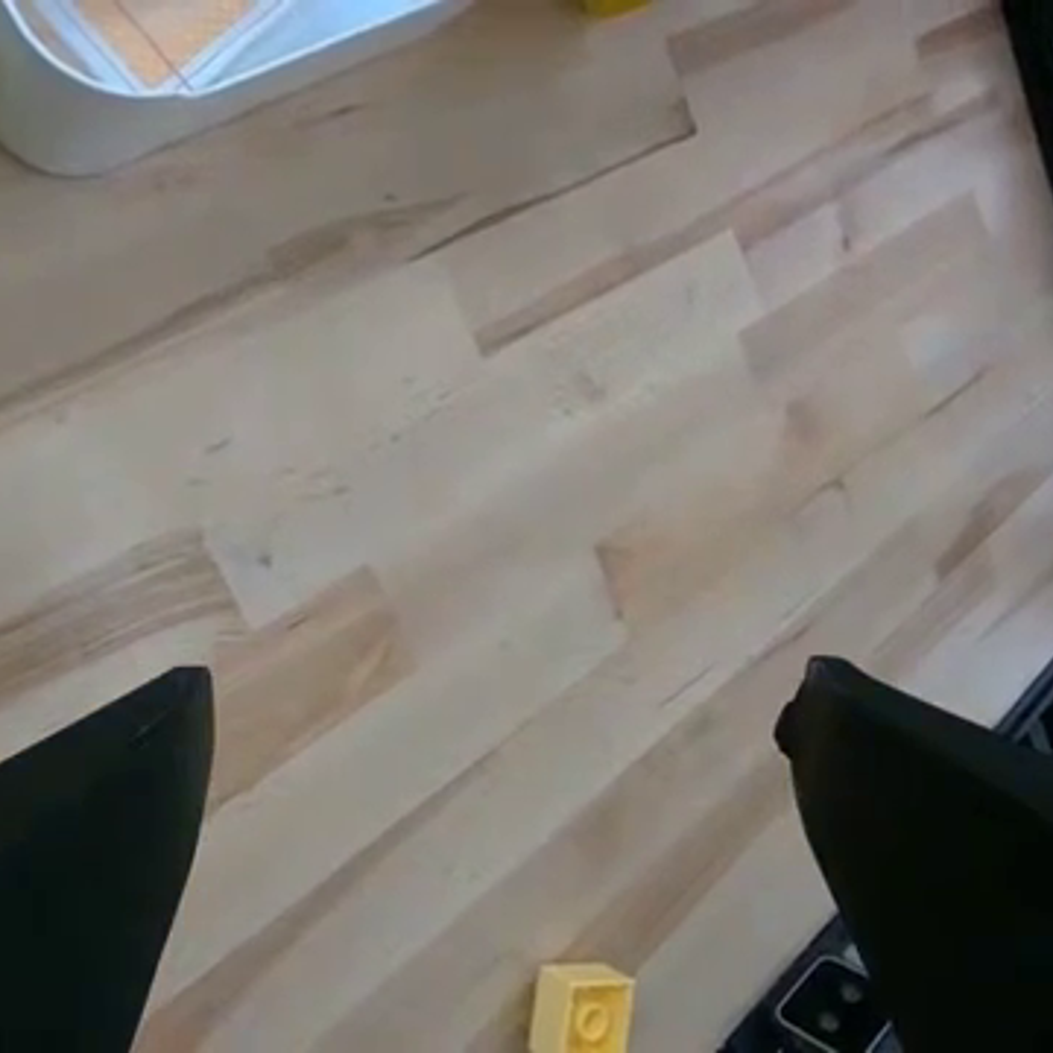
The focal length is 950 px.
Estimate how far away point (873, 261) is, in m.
0.48
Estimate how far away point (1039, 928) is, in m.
0.07
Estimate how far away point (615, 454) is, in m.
0.39
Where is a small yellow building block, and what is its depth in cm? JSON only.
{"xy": [586, 993], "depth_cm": 35.3}
